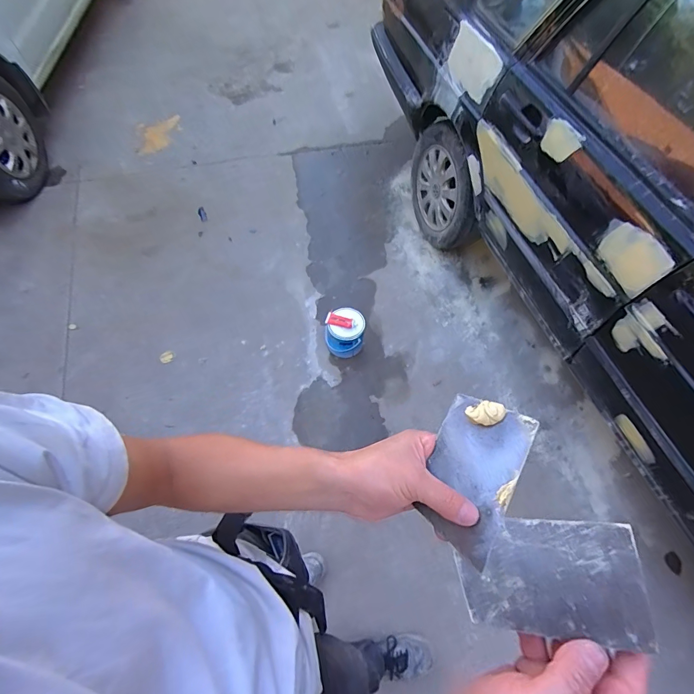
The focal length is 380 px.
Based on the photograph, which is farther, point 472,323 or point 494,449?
point 472,323

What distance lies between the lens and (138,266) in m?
1.806

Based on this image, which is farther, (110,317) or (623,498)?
(110,317)

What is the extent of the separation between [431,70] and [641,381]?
58.32 inches

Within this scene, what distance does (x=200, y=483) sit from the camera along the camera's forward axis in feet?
1.204

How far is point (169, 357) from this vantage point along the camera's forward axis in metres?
1.569

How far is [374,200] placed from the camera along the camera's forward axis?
2.159 metres

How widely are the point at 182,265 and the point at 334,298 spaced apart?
2.467ft

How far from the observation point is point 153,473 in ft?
1.168

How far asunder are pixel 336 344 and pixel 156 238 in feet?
3.610

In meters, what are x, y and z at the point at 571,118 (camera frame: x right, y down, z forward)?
(0.625, -0.637, 1.050)

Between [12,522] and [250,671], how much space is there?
232 millimetres

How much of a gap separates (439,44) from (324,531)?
184.6 centimetres

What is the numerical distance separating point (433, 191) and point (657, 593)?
1.786 m

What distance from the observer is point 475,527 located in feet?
0.981

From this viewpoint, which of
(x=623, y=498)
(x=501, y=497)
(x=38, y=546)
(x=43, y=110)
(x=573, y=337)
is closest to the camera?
(x=38, y=546)

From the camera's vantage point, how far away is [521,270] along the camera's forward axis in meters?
1.400

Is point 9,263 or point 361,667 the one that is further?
point 9,263

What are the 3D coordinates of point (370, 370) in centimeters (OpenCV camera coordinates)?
(9.9, 10.1, 162.0)

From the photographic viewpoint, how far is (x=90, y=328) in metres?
1.607

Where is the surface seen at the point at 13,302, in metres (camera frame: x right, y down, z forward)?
(-1.431, -0.191, 1.619)

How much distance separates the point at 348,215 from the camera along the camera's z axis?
82.31 inches

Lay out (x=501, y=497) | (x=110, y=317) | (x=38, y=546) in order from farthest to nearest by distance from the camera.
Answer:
(x=110, y=317), (x=501, y=497), (x=38, y=546)
